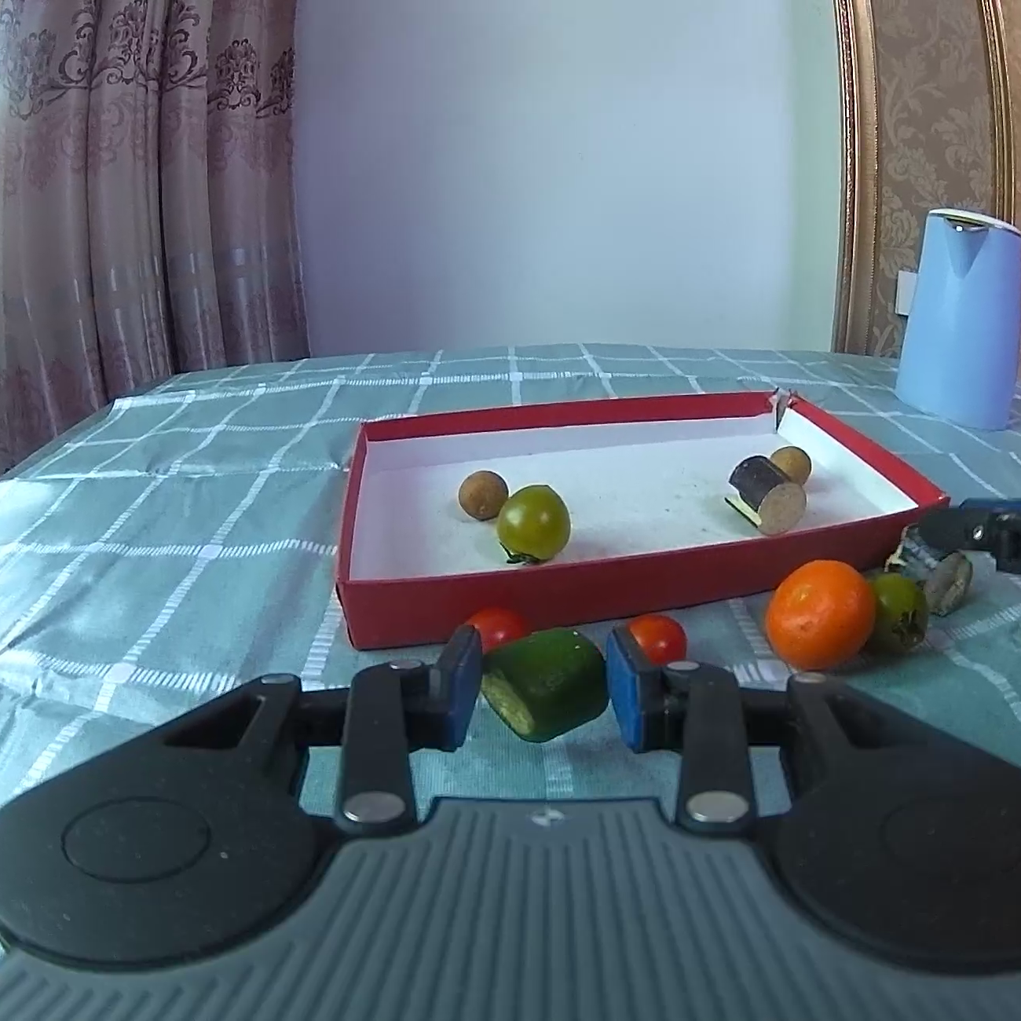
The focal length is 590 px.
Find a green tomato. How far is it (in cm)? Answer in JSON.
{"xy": [532, 523], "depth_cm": 26.6}
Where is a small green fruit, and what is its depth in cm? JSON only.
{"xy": [897, 612], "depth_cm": 20.3}
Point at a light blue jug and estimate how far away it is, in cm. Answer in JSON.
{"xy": [960, 316], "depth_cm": 48.4}
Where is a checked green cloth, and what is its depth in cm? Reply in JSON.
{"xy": [172, 509], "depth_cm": 32.6}
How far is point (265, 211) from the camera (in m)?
1.138
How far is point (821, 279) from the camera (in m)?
1.046
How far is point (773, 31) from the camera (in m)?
0.862
